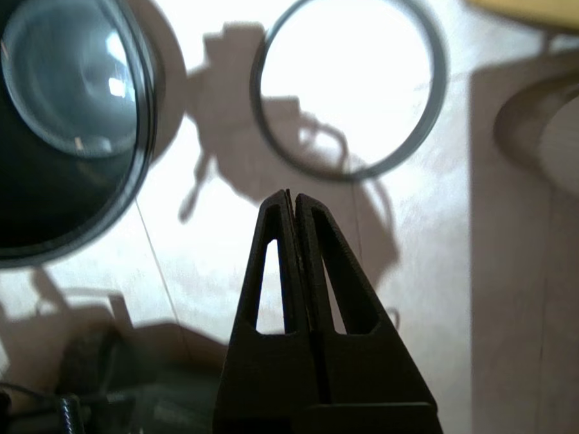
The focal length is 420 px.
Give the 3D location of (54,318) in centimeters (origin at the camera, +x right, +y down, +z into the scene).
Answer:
(-37.0, 16.1, 61.9)

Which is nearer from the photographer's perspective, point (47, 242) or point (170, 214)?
point (47, 242)

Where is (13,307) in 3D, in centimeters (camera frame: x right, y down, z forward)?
(-43.0, 14.2, 60.7)

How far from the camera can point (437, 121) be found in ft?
1.95

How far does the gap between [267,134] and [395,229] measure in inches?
9.57

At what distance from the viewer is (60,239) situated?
0.31 m

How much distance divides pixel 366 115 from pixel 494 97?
18.3cm

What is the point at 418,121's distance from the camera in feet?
1.93

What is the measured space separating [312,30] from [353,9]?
0.184 ft

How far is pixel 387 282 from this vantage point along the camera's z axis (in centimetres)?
66.7

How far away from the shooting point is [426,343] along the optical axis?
714 mm

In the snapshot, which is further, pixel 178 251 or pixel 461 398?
pixel 461 398

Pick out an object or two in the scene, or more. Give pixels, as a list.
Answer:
- hoop (349,87)

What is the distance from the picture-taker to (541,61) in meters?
0.58

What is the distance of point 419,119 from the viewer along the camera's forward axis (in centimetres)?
58.8

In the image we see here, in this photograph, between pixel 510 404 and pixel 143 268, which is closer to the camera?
pixel 143 268

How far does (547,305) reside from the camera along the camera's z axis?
72.0 centimetres

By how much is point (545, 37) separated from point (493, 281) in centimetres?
36.4
